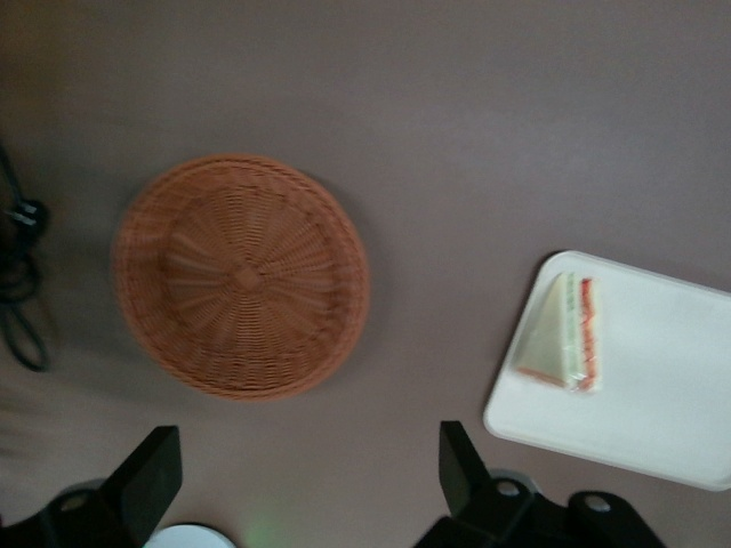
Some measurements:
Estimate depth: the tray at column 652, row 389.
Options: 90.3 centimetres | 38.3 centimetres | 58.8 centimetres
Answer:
58.8 centimetres
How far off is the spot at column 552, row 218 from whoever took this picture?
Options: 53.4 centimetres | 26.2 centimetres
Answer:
53.4 centimetres
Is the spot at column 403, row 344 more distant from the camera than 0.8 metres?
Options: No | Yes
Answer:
No
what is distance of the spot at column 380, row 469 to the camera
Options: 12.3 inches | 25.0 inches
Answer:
25.0 inches
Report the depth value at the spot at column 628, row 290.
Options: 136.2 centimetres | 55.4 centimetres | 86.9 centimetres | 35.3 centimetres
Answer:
55.4 centimetres
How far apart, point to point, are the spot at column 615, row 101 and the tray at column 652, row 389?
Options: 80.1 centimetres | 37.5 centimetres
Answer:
37.5 centimetres
